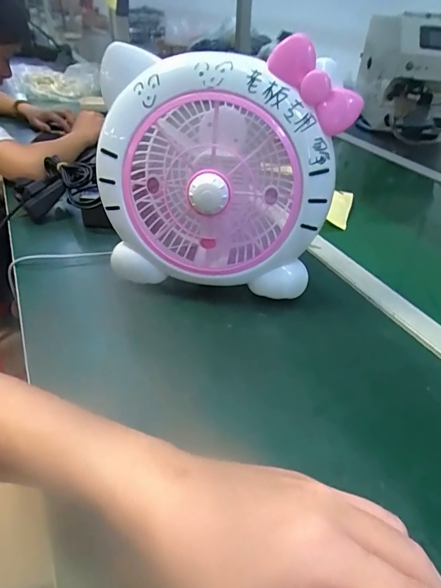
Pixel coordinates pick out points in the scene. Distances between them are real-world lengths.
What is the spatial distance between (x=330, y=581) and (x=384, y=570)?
0.88 inches

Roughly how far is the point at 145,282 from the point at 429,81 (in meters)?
0.965

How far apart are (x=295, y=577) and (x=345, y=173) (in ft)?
4.614

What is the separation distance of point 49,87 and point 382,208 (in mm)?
1187

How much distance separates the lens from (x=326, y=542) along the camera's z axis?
148 millimetres

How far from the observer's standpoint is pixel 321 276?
543 mm

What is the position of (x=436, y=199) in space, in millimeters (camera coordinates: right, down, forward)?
(649, -284, 1204)

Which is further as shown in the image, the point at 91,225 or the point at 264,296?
the point at 91,225

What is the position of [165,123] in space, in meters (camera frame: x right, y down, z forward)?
(-0.067, -0.207, 0.486)

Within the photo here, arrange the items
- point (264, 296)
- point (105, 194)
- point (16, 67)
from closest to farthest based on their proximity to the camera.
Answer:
point (105, 194) → point (264, 296) → point (16, 67)

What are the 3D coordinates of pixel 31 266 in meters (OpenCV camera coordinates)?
(-0.255, -0.037, 0.540)

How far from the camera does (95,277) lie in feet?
1.818

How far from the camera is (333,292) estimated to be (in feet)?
1.698

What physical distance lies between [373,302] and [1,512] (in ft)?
3.536

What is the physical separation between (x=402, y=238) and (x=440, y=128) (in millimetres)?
343

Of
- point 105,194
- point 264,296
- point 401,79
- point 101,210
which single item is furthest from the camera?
point 401,79

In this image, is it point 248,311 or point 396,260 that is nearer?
point 248,311

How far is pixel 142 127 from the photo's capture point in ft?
1.292

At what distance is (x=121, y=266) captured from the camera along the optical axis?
0.524 m

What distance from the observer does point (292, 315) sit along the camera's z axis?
0.472 metres

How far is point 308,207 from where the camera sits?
0.424 m

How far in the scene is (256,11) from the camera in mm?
1369

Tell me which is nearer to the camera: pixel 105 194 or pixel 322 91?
pixel 322 91
